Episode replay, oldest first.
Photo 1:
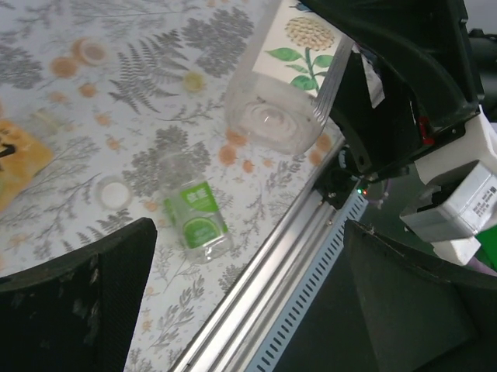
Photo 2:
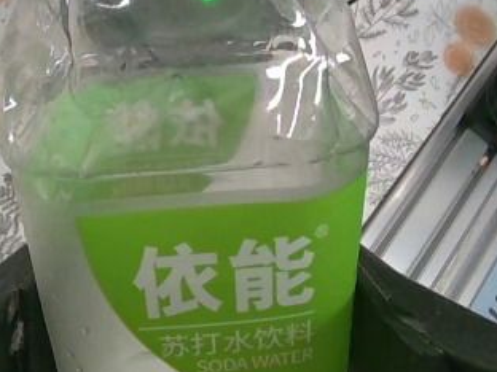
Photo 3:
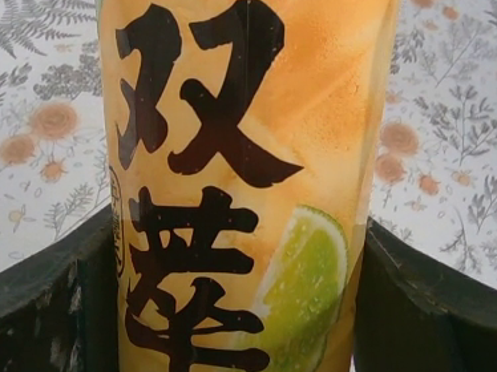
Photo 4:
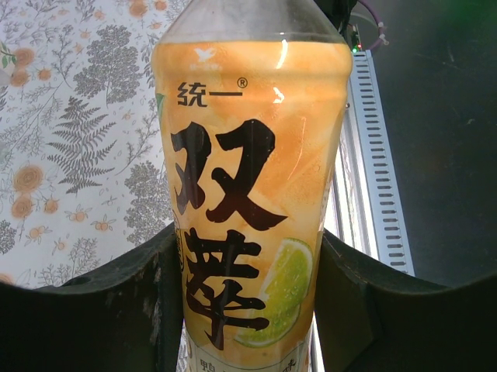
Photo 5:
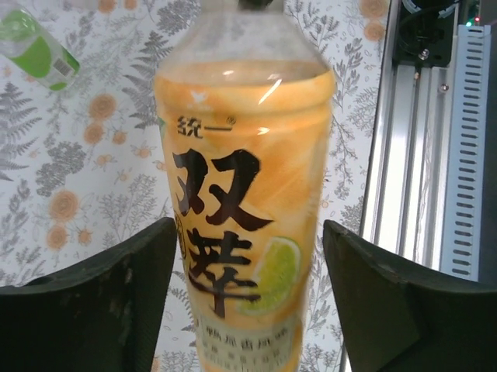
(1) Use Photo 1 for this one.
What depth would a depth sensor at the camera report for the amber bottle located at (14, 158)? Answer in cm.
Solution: Around 30.3 cm.
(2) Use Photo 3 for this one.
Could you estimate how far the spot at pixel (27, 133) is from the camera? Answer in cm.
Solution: Around 44.5 cm.
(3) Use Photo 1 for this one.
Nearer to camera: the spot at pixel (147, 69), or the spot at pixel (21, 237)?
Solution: The spot at pixel (21, 237).
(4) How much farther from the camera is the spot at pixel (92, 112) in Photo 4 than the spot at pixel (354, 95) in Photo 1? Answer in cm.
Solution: 21.3 cm.
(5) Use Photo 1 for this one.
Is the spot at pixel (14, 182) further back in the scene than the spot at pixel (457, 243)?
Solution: Yes.
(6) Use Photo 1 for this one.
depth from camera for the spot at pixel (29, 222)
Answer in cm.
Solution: Around 34.8 cm.
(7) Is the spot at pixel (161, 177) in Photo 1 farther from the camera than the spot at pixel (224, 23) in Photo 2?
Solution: Yes.
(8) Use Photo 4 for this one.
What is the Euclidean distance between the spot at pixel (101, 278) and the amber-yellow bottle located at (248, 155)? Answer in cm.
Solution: Around 4.9 cm.
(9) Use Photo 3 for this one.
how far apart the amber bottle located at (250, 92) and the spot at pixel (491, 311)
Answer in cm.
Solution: Around 4.7 cm.
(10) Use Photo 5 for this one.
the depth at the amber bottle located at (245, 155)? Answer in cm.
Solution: Around 8.8 cm.
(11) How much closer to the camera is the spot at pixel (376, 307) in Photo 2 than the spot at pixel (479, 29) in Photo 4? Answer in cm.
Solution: 39.2 cm.
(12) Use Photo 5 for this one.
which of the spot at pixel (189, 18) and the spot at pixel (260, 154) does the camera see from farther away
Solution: The spot at pixel (189, 18).
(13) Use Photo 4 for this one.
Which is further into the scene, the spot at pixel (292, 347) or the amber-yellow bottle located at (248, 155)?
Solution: The spot at pixel (292, 347).
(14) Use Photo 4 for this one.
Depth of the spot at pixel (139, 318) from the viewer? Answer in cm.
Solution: Around 7.8 cm.
